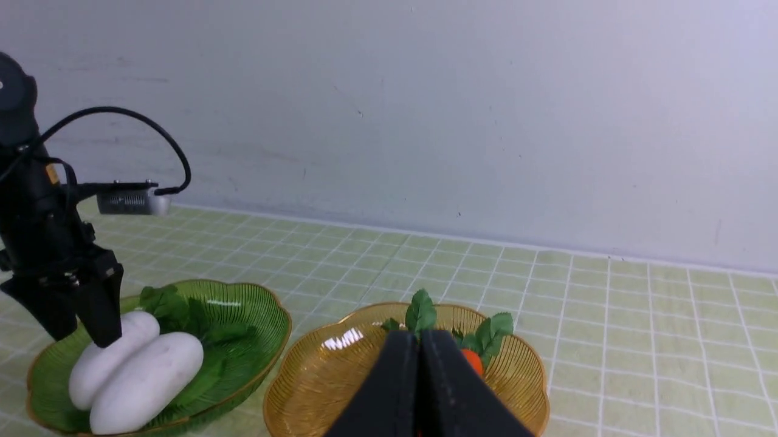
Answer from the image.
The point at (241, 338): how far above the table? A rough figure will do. 16 millimeters
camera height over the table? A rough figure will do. 382 millimeters
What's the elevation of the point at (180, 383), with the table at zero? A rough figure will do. 23 millimeters
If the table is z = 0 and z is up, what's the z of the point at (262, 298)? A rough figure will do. 42 millimeters
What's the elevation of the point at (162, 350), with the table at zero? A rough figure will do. 54 millimeters
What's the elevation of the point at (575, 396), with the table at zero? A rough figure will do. 0 millimeters
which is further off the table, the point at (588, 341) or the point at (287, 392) the point at (287, 392)
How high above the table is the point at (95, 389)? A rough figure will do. 35 millimeters
